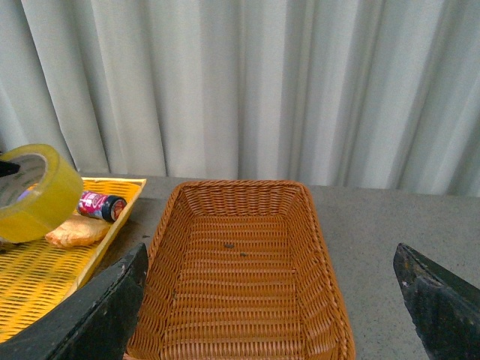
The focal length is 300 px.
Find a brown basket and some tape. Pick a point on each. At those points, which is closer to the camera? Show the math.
Brown basket: pixel (242, 286), depth ≈ 41.5 cm
Tape: pixel (37, 159), depth ≈ 33.0 cm
Depths: 33.0 < 41.5
Answer: tape
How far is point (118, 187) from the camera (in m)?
0.579
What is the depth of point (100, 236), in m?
0.492
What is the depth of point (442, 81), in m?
0.581
